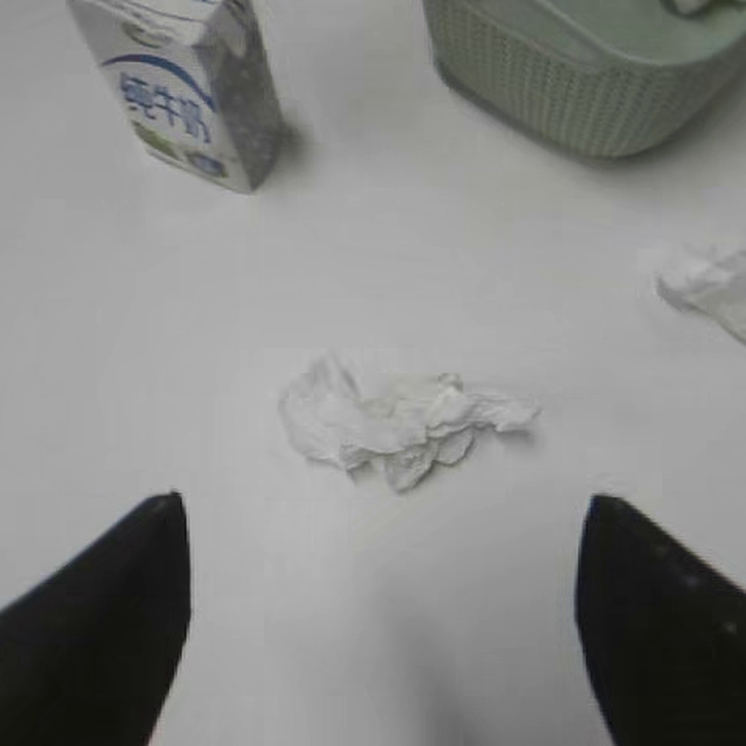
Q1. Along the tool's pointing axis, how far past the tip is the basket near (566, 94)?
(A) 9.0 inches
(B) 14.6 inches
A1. A

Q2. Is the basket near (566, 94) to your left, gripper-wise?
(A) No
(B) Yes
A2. A

